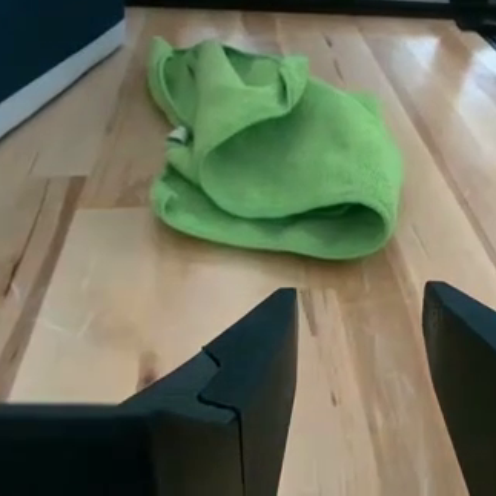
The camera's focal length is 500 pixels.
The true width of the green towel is 5.5 inches.
